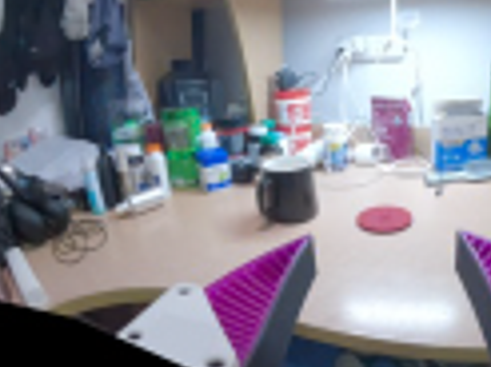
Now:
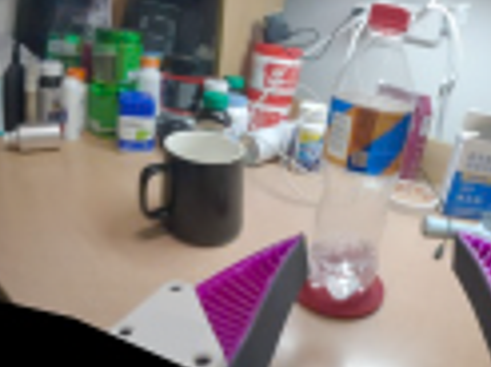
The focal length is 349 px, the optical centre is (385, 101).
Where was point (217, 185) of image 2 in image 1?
[301, 184]
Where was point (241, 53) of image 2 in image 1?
[265, 103]
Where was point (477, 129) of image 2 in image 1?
[443, 111]
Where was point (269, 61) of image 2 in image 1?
[289, 103]
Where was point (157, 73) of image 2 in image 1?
[212, 133]
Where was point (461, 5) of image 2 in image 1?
[412, 23]
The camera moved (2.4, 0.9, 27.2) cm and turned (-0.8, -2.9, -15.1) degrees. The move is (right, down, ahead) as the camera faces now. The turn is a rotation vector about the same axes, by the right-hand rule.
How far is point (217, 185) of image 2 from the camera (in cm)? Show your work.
In image 1: (301, 184)
Lens distortion: too large to triangulate
Estimated depth ≈ 29.8 cm
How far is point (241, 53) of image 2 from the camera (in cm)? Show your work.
In image 1: (265, 103)
Lens distortion: too large to triangulate
Estimated depth ≈ 67.7 cm
